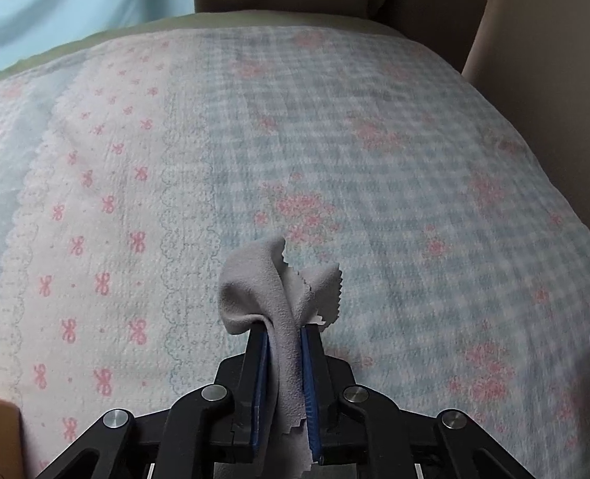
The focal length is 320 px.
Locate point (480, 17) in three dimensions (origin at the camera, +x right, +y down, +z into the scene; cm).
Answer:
(36.9, -44.3, 44.1)

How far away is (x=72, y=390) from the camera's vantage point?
129mm

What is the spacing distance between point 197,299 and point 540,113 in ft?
1.875

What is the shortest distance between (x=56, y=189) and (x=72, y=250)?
69 millimetres

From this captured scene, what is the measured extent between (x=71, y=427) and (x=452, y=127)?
38.8 centimetres

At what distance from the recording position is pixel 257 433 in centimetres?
6.8

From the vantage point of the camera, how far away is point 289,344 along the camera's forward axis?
0.337 feet

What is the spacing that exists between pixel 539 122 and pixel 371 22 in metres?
0.343

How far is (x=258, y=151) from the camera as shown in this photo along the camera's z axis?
0.235 meters

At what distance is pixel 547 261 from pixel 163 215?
29.3 cm

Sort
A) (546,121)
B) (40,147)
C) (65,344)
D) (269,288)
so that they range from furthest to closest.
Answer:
(546,121) → (40,147) → (65,344) → (269,288)

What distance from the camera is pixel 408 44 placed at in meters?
0.405

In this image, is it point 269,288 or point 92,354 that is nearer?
point 269,288

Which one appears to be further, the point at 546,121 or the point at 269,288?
the point at 546,121

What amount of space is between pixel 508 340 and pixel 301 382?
0.501 feet

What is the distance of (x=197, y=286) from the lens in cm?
17.2

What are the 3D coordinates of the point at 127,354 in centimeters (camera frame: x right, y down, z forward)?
(-8.9, 6.1, 14.6)

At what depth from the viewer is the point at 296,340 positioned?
0.105 meters

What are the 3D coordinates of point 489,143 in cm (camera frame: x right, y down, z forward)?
(20.2, -10.2, 27.9)

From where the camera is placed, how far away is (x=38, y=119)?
0.824 ft

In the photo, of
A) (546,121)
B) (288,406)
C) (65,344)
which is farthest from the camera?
(546,121)

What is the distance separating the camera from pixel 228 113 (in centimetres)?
26.0

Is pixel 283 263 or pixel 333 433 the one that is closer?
pixel 333 433
